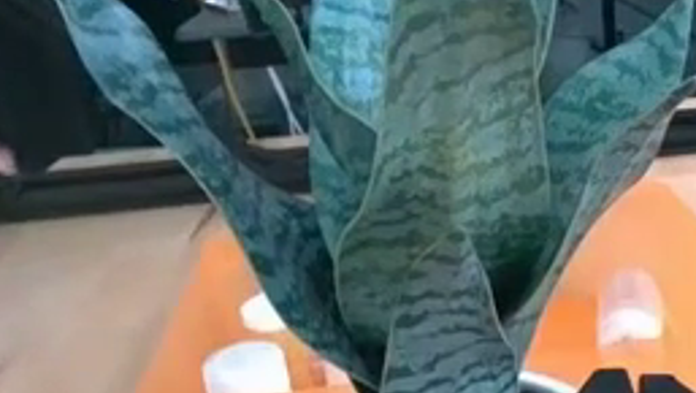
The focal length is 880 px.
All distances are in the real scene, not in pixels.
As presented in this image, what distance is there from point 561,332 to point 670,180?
0.851 ft

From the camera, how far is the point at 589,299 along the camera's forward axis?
1.599 feet

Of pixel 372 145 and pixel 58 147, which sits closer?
pixel 372 145

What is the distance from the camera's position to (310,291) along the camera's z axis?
0.799 feet

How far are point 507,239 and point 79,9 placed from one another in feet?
0.40

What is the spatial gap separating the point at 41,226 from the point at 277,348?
45.4cm

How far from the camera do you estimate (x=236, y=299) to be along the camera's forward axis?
1.494ft

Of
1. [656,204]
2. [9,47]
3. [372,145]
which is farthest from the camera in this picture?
[9,47]

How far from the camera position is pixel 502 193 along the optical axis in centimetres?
20.1

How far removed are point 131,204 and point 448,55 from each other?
0.65 m

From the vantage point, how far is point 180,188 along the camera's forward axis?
77.7 cm

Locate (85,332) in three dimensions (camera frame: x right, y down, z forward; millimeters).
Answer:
(-151, 82, 567)

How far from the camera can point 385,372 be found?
0.23m

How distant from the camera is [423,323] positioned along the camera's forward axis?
211mm

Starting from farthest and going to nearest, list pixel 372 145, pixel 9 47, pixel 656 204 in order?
pixel 9 47 > pixel 656 204 > pixel 372 145

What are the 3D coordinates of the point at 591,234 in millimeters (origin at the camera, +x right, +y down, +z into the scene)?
(139, 21, 488)

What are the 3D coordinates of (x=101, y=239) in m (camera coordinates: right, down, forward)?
(-0.179, 0.035, 0.724)

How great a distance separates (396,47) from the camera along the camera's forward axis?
0.17m

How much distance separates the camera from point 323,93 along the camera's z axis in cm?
22.5

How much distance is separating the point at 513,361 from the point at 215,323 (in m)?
0.22

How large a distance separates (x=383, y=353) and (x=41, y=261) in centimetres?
51.3
